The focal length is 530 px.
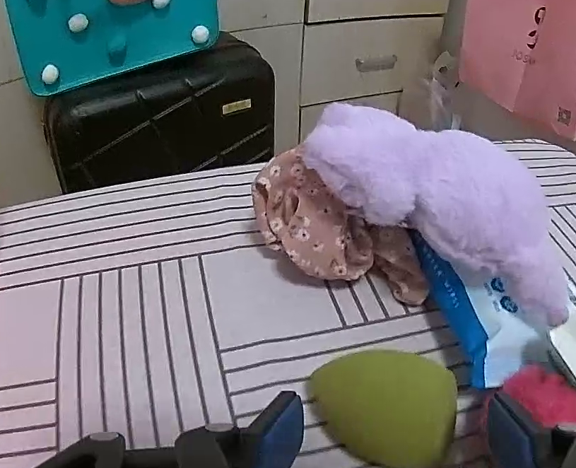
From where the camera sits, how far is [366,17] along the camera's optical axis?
1.029 m

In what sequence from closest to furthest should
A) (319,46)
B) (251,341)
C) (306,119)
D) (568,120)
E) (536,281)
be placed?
(536,281) < (251,341) < (568,120) < (319,46) < (306,119)

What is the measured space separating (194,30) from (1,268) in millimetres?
580

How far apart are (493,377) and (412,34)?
1.063 m

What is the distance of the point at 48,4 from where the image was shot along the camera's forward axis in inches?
24.11

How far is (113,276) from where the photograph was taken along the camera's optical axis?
0.248 metres

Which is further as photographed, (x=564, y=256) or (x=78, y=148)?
(x=78, y=148)

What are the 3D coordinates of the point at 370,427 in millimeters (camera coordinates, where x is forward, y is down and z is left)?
(165, 64, -26)

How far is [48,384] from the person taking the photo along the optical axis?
7.86 inches

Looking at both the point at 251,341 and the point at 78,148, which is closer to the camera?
the point at 251,341

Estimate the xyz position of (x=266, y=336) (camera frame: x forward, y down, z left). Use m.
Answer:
(0.221, 0.043, 0.010)

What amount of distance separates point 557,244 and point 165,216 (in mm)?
219

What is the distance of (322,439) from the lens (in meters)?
0.183

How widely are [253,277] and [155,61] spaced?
595mm

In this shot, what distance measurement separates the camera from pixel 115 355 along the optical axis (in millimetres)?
212

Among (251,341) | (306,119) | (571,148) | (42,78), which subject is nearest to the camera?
(251,341)

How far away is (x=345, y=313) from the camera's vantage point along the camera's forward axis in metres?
0.231

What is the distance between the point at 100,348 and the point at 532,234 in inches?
7.20

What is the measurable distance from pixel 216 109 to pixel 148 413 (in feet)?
2.090

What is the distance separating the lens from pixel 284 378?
205 millimetres

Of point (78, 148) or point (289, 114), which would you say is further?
point (289, 114)

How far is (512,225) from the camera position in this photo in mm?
181

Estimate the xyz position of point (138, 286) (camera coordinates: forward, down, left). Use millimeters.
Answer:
(243, 24, 71)
